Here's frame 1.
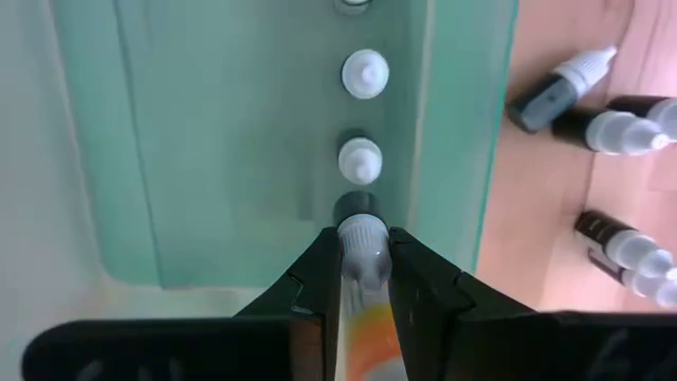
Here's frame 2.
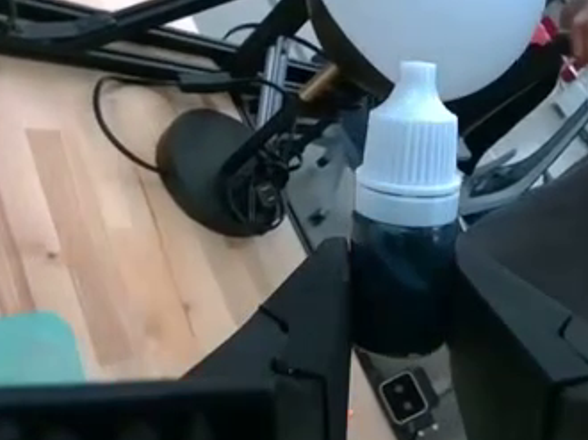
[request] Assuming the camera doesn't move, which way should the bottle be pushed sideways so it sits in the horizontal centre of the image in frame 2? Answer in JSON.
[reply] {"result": "left"}
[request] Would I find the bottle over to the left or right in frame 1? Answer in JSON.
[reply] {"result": "right"}
